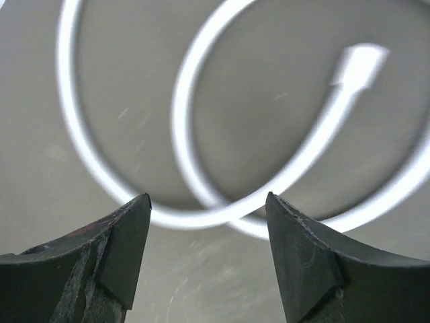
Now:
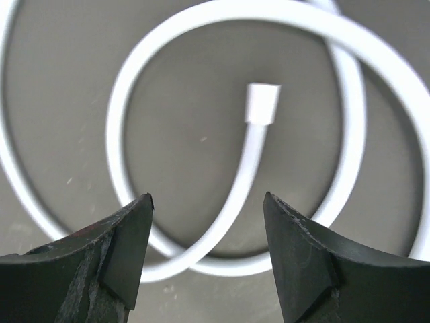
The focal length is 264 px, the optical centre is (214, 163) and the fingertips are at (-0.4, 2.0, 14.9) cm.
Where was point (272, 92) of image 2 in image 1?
[373, 58]
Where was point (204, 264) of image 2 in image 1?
[247, 220]
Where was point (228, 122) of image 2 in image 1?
[313, 82]
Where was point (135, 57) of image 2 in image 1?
out of view
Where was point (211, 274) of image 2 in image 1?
[250, 234]
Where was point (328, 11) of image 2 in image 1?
out of view
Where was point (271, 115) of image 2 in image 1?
[366, 79]
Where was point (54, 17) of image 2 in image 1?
out of view
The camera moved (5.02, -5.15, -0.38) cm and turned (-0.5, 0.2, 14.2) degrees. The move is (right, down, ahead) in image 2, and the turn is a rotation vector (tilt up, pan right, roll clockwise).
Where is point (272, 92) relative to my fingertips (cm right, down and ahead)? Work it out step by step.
In image 1: (373, 58)
Lens distortion: small
Corrected for the turn = (373, 58) rotated by (0.5, -0.2, -14.2) degrees = (341, 20)
Disparity in y = 20 − 92 = -72 px
Pixels from centre = 20 − 163 = -143 px
Depth = (focal length × move down − pixels from centre × move ahead) ÷ disparity = (264 × (-5.15) − (-143) × (-0.38)) ÷ (-72) = (-1359.6 − 54.34) ÷ (-72) = -1413.94 ÷ (-72) = 19.6 cm
Right of the camera = (x − centre x) × depth ÷ focal length = (272 − 214) × 19.6 ÷ 264 = 4.3 cm
Down from the camera = (y − centre y) × depth ÷ focal length = (92 − 163) × 19.6 ÷ 264 = -5.3 cm
From the fingertips = (right, down, depth) − fingertips = (4.3, -5.3, 19.6) − (-0.4, 2.0, 14.9) = (4.7, -7.3, 4.7) cm
Between the fingers? no
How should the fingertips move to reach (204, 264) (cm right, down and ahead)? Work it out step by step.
In image 1: (247, 220)
Lens distortion: small
Corrected for the turn = (247, 220) rotated by (0.5, -0.2, -14.2) degrees = (259, 208)
Disparity in y = 208 − 264 = -56 px
Pixels from centre = 208 − 163 = 45 px
Depth = (focal length × move down − pixels from centre × move ahead) ÷ disparity = (264 × (-5.15) − 45 × (-0.38)) ÷ (-56) = (-1359.6 − (-17.1)) ÷ (-56) = -1342.5 ÷ (-56) = 24.0 cm
Right of the camera = (x − centre x) × depth ÷ focal length = (204 − 214) × 24.0 ÷ 264 = -0.9 cm
Down from the camera = (y − centre y) × depth ÷ focal length = (264 − 163) × 24.0 ÷ 264 = 9.2 cm
From the fingertips = (right, down, depth) − fingertips = (-0.9, 9.2, 24.0) − (-0.4, 2.0, 14.9) = (-0.5, 7.2, 9.1) cm
Between the fingers? no
